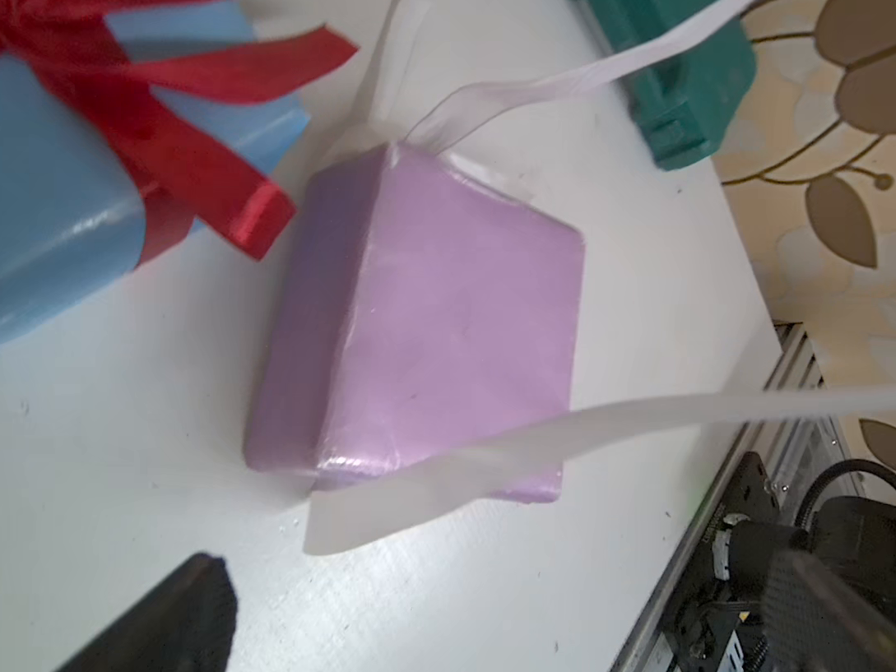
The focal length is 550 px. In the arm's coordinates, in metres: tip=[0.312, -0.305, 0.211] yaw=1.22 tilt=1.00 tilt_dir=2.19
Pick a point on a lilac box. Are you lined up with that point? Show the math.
Lilac box: at (429, 310)
Where the gripper would land if lowered vertically: (198, 507)
Gap right in the picture ~ 0.059 m
Gap up in the picture ~ 0.075 m
Picture right, in the arm's axes = (cos(yaw), sin(yaw)) = (cos(1.22), sin(1.22)) = (0.344, 0.939)
Picture up, in the arm's axes = (-sin(yaw), cos(yaw)) = (-0.939, 0.344)
Move = gap right * picture right + gap up * picture up = 0.059 * (0.344, 0.939) + 0.075 * (-0.939, 0.344) = (-0.050, 0.081) m
Goal = tip + move = (0.312, -0.305) + (-0.050, 0.081) = (0.262, -0.224) m
Distance to move = sqrt((-0.050)**2 + 0.081**2) = 0.095 m
Lined up (within 0.02 m)? 0.095 >= 0.02, so no
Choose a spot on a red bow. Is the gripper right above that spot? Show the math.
Red bow: at (71, 47)
Where the gripper would land if lowered vertically: (198, 507)
Gap right in the picture ~ -0.074 m
Gap up in the picture ~ 0.127 m
Picture right, in the arm's axes = (cos(yaw), sin(yaw)) = (cos(1.22), sin(1.22)) = (0.344, 0.939)
Picture up, in the arm's axes = (-sin(yaw), cos(yaw)) = (-0.939, 0.344)
Move = gap right * picture right + gap up * picture up = -0.074 * (0.344, 0.939) + 0.127 * (-0.939, 0.344) = (-0.145, -0.026) m
Goal = tip + move = (0.312, -0.305) + (-0.145, -0.026) = (0.167, -0.331) m
Distance to move = sqrt((-0.145)**2 + (-0.026)**2) = 0.147 m
Lined up (within 0.02 m)? 0.147 >= 0.02, so no
